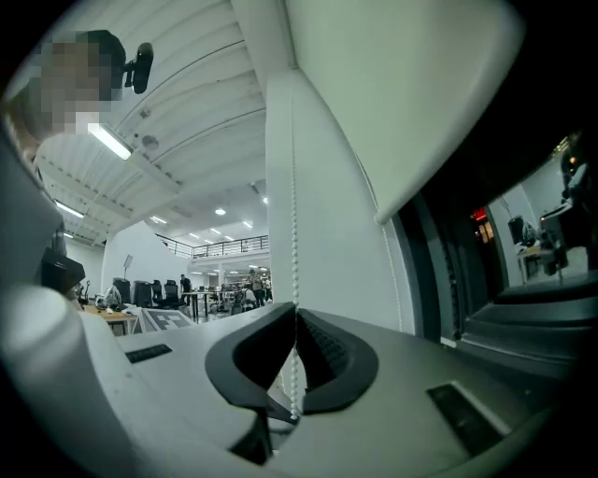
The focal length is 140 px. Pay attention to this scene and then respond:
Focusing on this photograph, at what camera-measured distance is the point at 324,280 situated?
0.755 feet

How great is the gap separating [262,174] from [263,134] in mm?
516

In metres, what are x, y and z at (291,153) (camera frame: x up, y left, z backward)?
(0.209, 0.011, -0.321)

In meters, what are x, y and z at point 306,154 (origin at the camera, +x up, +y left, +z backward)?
(0.201, -0.025, -0.312)

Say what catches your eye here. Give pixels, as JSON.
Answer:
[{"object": "blind", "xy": [402, 84]}]

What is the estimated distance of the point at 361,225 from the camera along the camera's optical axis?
0.796 ft

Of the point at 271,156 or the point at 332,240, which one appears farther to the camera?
the point at 271,156

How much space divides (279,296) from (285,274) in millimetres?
38

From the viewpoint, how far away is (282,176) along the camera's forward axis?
303 mm

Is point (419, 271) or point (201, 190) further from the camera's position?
point (201, 190)

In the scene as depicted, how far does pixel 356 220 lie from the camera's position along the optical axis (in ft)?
0.807

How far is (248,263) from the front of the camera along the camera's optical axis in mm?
3885

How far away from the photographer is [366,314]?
20.3 centimetres

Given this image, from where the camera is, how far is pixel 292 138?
1.112 ft

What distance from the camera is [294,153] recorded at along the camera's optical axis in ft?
1.047

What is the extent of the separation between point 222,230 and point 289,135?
3907 mm

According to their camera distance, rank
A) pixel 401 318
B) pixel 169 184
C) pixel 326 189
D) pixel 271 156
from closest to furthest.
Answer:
1. pixel 401 318
2. pixel 326 189
3. pixel 271 156
4. pixel 169 184

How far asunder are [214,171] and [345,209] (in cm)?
222.8
